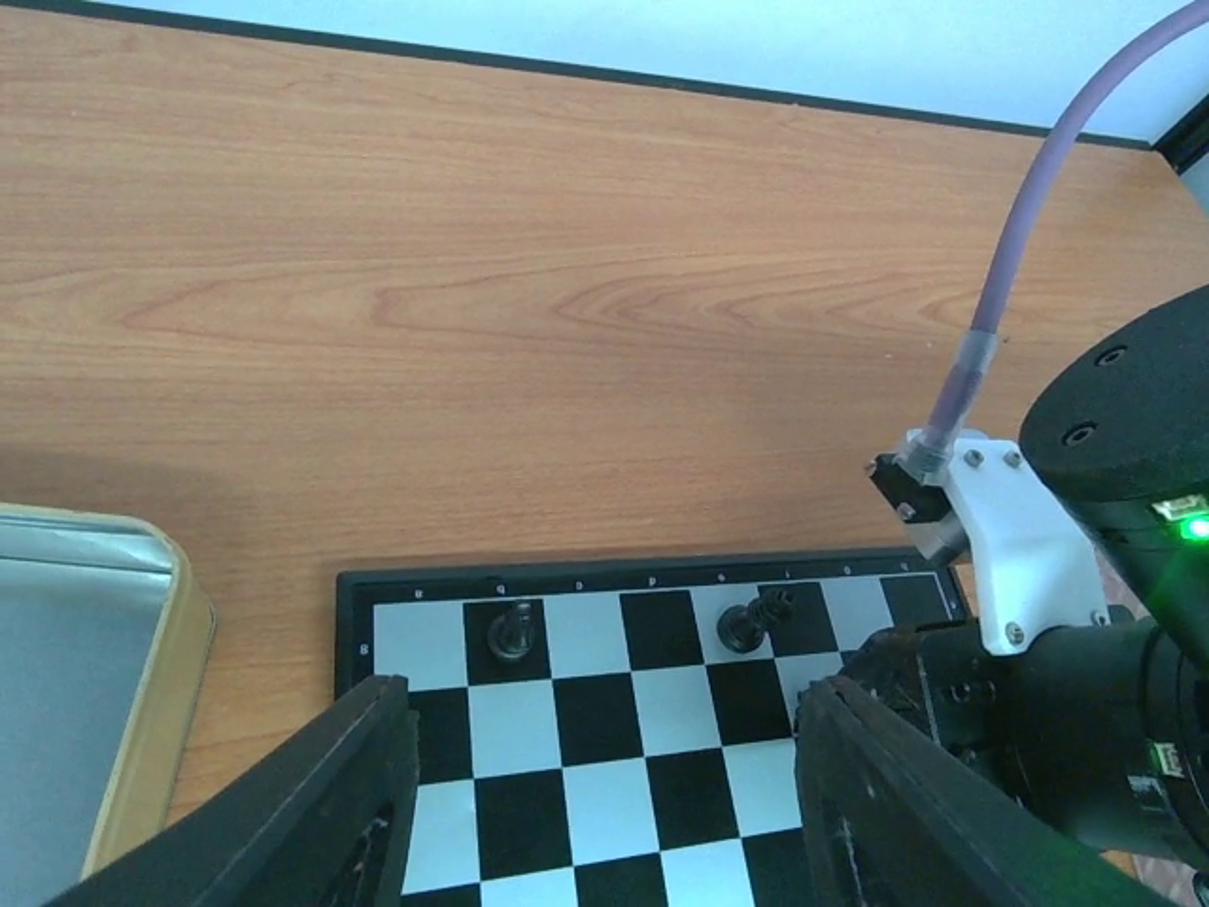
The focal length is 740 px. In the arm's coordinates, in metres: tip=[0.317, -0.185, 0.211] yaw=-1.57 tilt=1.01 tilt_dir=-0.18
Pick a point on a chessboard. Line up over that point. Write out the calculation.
Chessboard: at (614, 766)
Where the gripper would land: (456, 836)
Gap right in the picture ~ 0.054 m
Gap up in the picture ~ 0.024 m
Picture right, in the arm's axes = (cos(yaw), sin(yaw)) = (cos(-1.57), sin(-1.57)) = (0.001, -1.000)
Picture up, in the arm's axes = (-sin(yaw), cos(yaw)) = (1.000, 0.001)
Move = gap right * picture right + gap up * picture up = 0.054 * (0.001, -1.000) + 0.024 * (1.000, 0.001) = (0.024, -0.054) m
Goal = tip + move = (0.317, -0.185) + (0.024, -0.054) = (0.341, -0.239) m
Length of the move = sqrt(0.024**2 + (-0.054)**2) = 0.059 m
Lined up before moving (within 0.02 m)? 0.059 >= 0.02, so no
